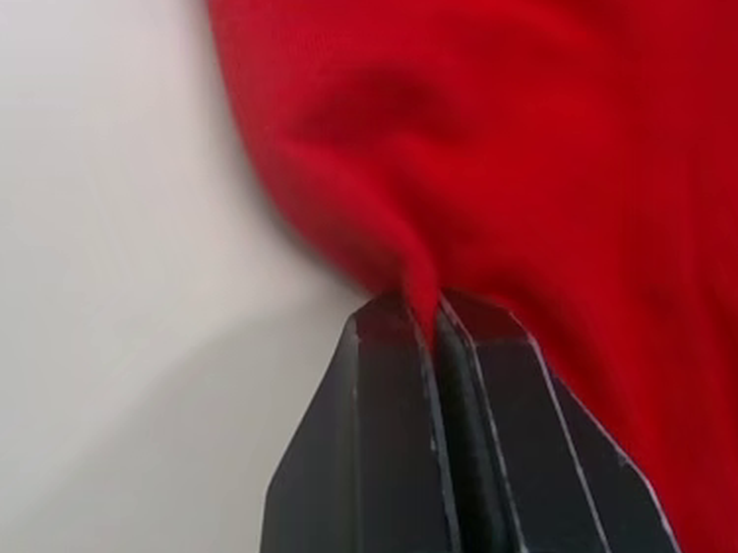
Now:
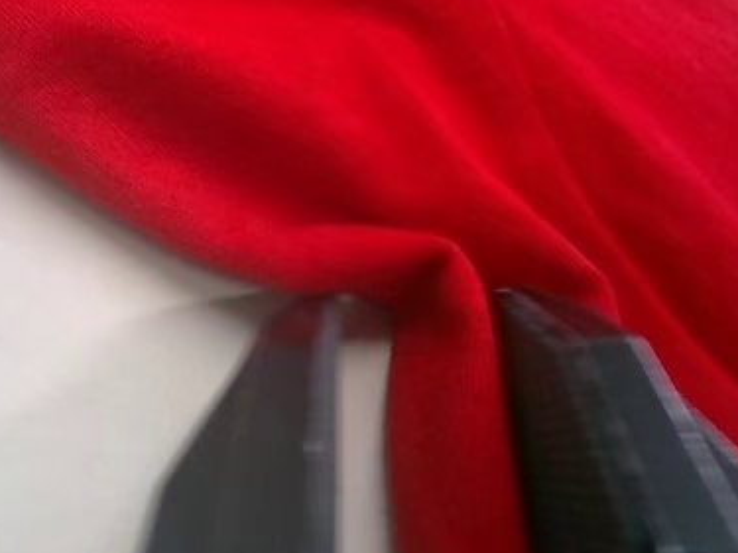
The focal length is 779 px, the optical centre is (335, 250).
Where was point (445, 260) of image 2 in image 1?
moved
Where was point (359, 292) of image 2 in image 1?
moved
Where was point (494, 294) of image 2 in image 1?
moved
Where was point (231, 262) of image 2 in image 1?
moved
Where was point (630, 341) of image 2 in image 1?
on the gripper
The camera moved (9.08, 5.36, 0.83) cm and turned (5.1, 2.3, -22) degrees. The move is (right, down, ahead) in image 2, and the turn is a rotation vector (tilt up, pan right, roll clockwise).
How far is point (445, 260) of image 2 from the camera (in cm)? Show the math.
Same point in image 1: it moved, so can't triangulate
Estimated depth ≈ 9.0 cm
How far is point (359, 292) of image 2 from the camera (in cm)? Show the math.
Same point in image 1: it moved, so can't triangulate
Estimated depth ≈ 9.4 cm
